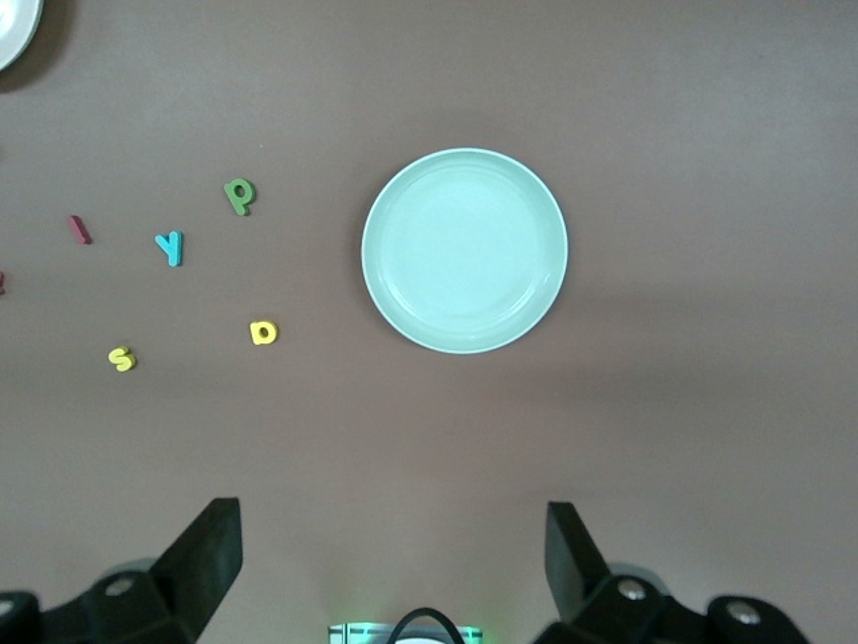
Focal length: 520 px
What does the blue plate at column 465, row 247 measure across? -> approx. 7.8 inches
